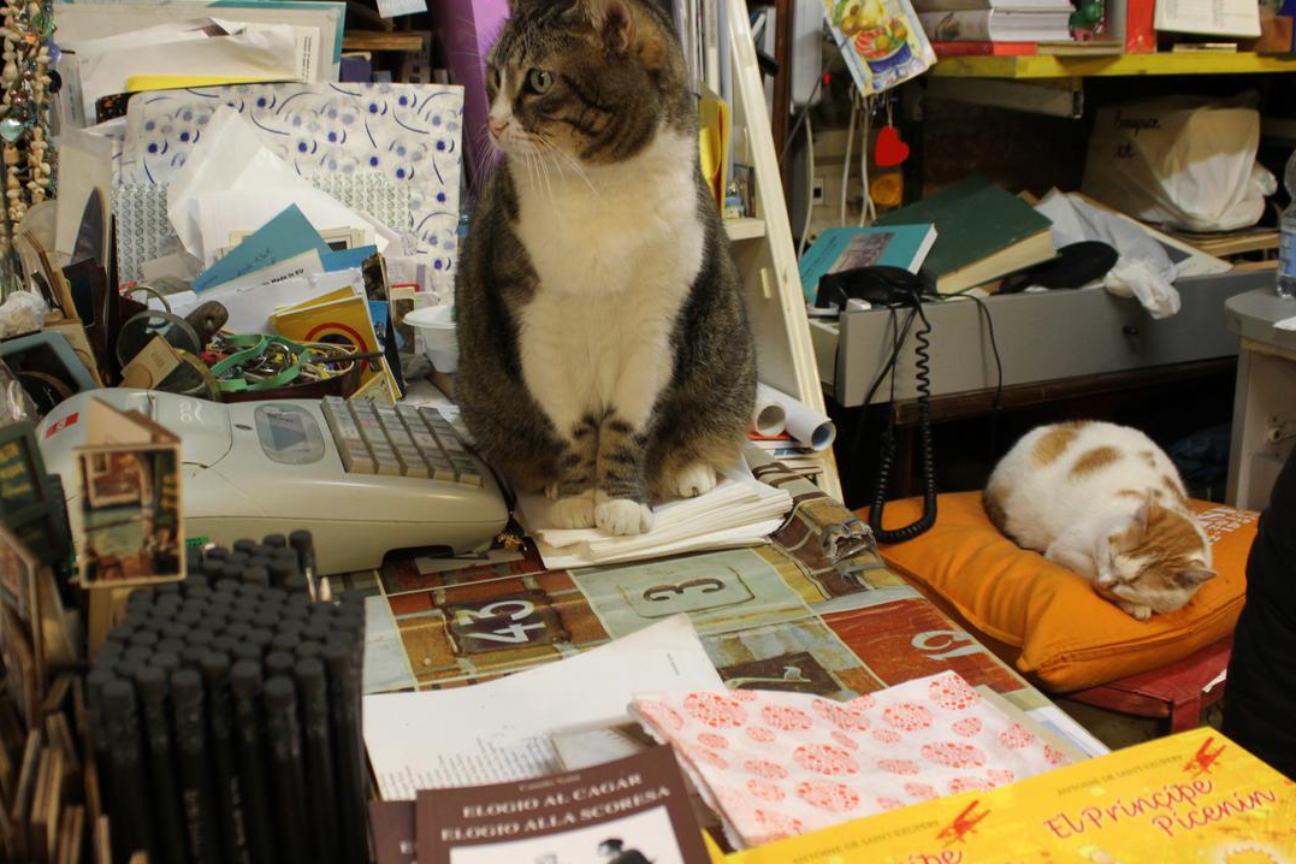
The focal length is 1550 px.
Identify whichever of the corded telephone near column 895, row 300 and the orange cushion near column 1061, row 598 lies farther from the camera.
the corded telephone
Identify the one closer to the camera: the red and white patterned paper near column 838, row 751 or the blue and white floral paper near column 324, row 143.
the red and white patterned paper
